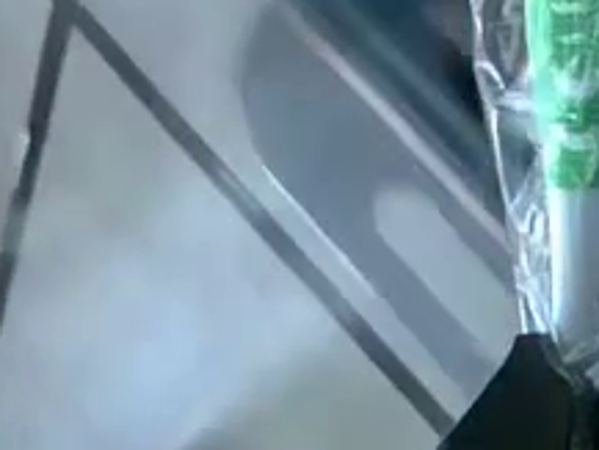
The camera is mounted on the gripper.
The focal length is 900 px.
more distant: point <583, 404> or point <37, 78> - Point <37, 78>
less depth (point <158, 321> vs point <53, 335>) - Point <158, 321>
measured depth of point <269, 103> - 22 centimetres
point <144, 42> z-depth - 193 centimetres
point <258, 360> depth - 218 centimetres
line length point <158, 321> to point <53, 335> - 66 centimetres
